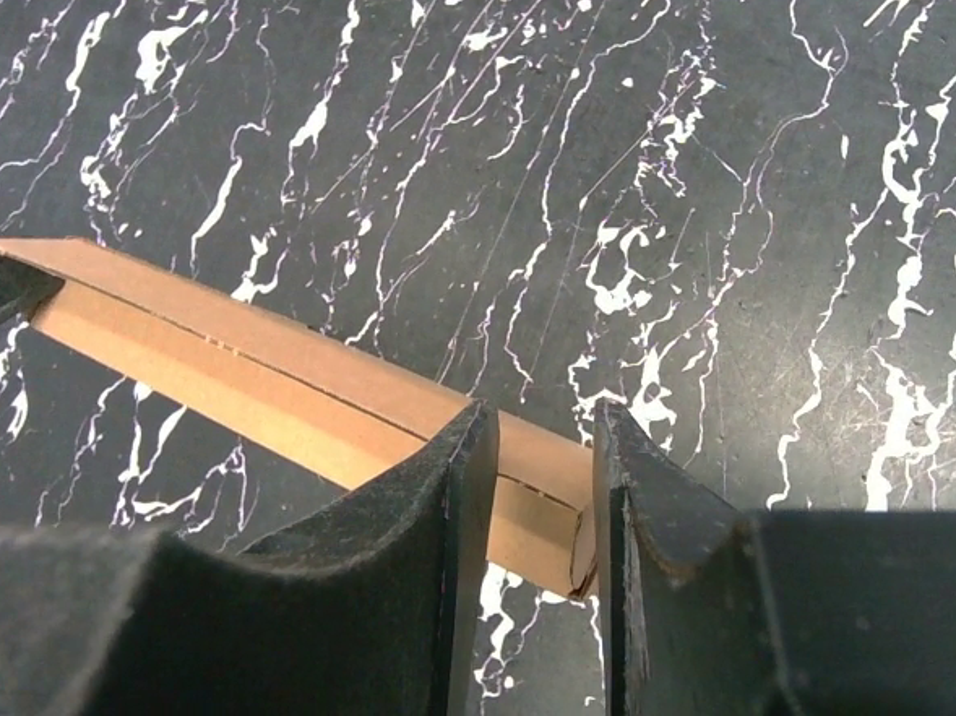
[request] From the jaws, how far left or right is the cardboard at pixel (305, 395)? Use cm.
[reply] Left: 6.4 cm.
[request] Still short of the cardboard after the jaws advance 1 cm straight ahead? (Y/N)
[reply] Y.
